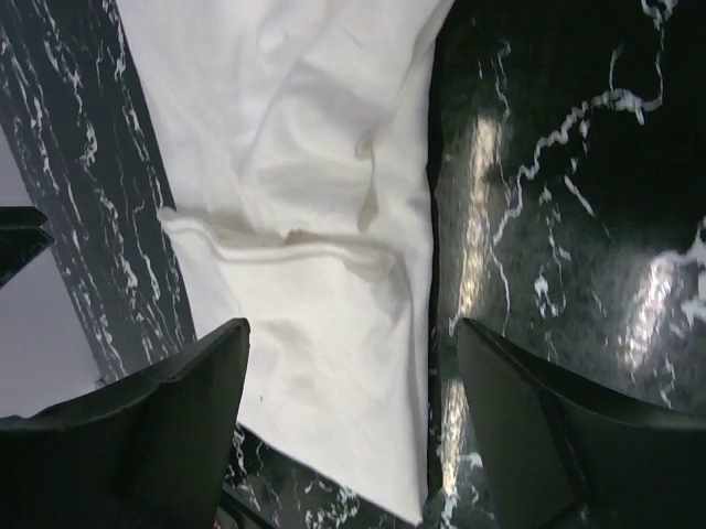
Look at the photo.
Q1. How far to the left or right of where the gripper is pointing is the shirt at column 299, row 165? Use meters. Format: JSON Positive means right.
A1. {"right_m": -0.028}

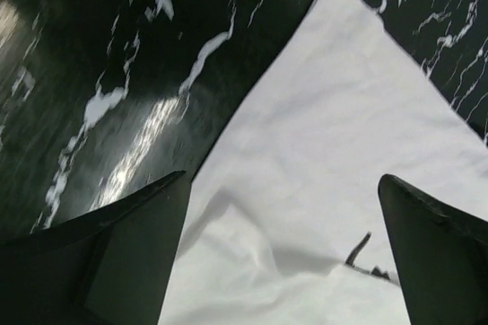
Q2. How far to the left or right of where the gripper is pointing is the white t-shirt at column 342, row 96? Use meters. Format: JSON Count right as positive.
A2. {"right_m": 0.045}

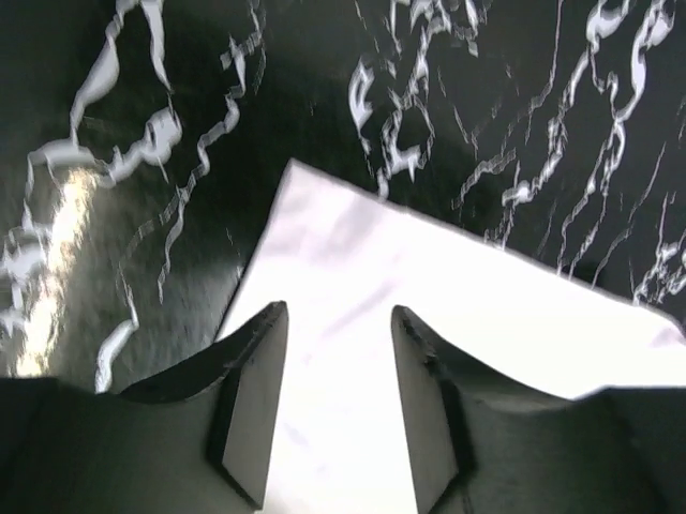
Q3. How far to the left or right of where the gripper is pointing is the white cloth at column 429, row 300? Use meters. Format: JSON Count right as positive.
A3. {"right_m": 0.050}

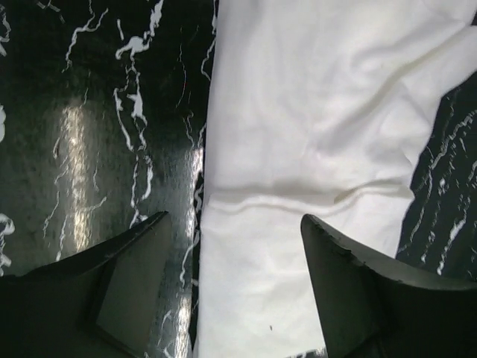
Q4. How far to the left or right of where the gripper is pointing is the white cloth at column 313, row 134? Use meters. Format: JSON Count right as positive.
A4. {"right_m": 0.062}

